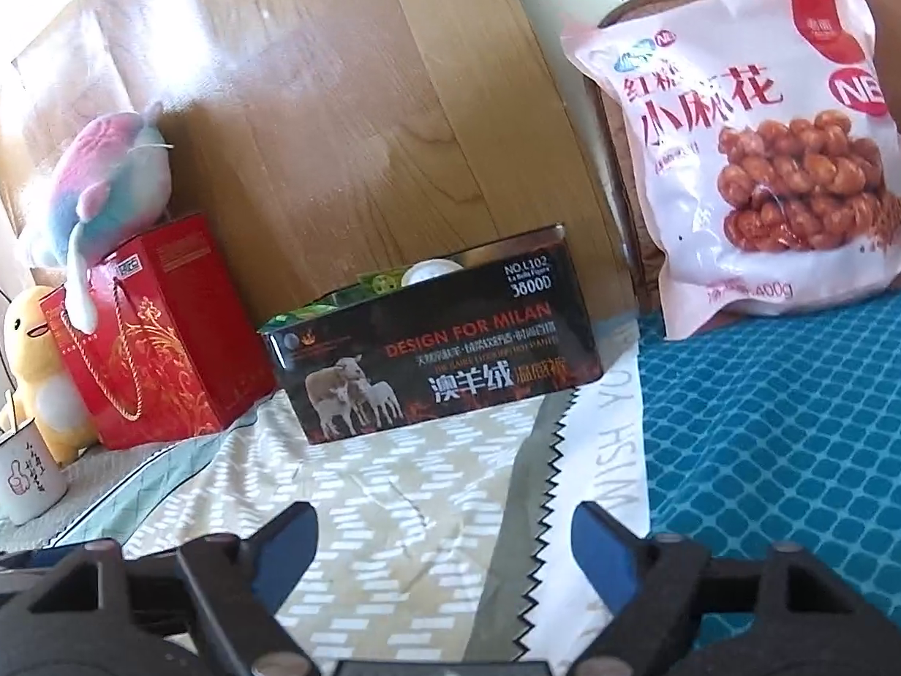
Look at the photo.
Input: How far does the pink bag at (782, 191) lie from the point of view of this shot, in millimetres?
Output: 243 mm
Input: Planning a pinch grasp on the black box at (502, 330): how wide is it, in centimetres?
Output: 8.1 cm
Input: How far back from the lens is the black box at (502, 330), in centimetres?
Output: 30.5 cm
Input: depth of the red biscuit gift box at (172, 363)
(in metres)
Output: 0.460 m
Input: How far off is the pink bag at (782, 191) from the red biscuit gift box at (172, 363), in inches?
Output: 19.3 in
